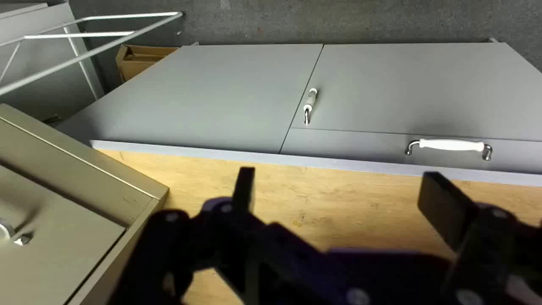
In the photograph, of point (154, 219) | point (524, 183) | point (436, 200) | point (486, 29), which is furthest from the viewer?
point (486, 29)

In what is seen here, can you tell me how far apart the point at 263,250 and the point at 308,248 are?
13mm

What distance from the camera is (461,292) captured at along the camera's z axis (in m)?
0.070

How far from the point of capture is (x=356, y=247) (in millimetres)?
636

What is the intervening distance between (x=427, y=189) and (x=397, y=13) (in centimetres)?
120.7

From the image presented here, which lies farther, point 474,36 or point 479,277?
point 474,36

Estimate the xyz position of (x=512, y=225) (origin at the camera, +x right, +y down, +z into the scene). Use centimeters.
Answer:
(8.4, 2.5, 10.9)

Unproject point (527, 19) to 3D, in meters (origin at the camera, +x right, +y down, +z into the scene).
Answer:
(0.890, -0.468, 1.088)

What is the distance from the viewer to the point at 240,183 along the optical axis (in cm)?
13.8

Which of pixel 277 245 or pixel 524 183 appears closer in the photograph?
pixel 277 245

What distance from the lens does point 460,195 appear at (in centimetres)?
12.9

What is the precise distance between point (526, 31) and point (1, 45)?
6.483 feet

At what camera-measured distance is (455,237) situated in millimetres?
129

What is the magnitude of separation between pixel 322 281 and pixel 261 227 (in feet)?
0.099

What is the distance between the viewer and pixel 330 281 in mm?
73

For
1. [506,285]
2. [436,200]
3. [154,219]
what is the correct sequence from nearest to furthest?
[506,285], [154,219], [436,200]

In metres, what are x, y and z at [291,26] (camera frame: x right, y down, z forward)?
(0.073, -0.524, 1.277)

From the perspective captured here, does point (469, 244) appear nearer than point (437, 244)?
Yes

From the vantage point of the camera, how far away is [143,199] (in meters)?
0.621

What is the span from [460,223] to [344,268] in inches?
2.94

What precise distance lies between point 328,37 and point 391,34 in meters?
0.242

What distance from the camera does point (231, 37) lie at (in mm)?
1370

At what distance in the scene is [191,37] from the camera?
4.650 feet
